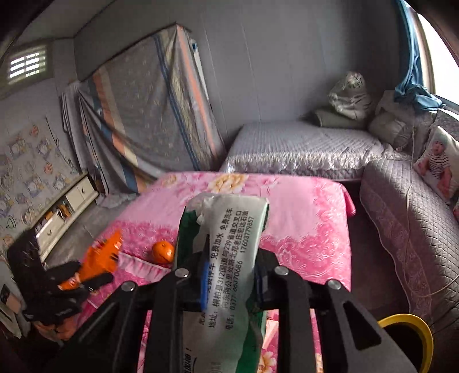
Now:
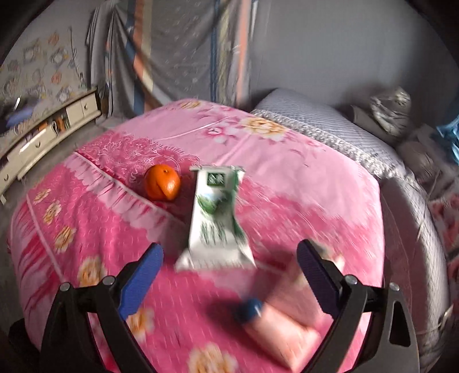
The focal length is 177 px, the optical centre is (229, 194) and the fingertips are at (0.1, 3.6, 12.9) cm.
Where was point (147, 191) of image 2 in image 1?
[155, 260]
